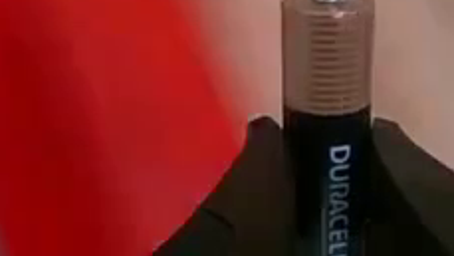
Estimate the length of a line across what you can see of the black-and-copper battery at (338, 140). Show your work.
Real size ≈ 1.2 cm
Opposite edges: (286, 140), (371, 140)
Size in pixels = 371 − 286 = 85 px
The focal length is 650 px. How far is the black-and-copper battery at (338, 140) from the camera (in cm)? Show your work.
Distance = focal length × real size / size in pixels = 650 × 1.2 / 85 = 9.2 cm
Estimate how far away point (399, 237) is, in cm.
8.0
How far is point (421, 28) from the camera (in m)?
0.269
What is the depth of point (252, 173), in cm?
8.6
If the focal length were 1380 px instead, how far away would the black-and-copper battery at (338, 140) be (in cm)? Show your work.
Distance = focal length × real size / size in pixels = 1380 × 1.2 / 85 = 19.5 cm
